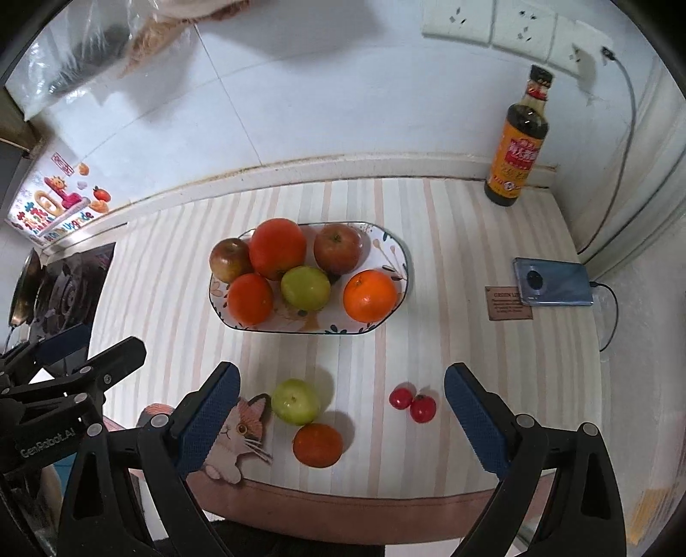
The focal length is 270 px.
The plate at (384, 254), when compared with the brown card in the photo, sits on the left.
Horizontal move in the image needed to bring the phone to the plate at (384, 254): left.
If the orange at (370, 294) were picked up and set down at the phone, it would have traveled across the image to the right.
